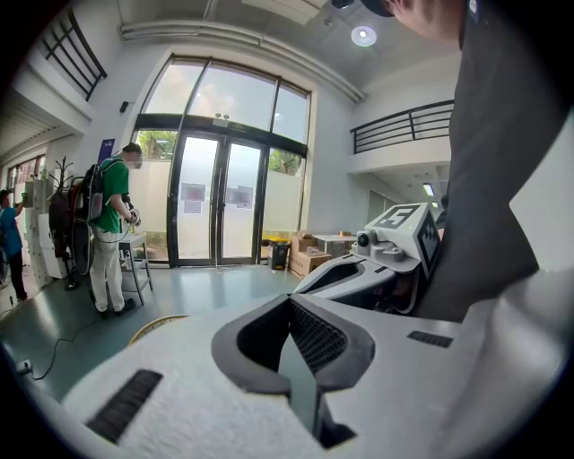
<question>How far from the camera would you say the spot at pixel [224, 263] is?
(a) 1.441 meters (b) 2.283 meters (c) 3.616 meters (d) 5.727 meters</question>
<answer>b</answer>
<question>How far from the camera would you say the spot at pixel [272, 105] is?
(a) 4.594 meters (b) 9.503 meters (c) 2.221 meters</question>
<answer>c</answer>
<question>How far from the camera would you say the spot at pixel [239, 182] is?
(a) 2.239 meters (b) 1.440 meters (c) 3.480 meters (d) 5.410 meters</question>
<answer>a</answer>
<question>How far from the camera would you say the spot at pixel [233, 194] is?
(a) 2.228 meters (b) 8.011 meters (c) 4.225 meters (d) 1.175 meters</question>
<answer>a</answer>
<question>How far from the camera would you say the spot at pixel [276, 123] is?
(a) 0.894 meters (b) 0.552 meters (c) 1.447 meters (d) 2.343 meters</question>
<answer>d</answer>
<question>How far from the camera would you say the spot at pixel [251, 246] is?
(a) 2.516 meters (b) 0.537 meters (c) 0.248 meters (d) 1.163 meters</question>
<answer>a</answer>
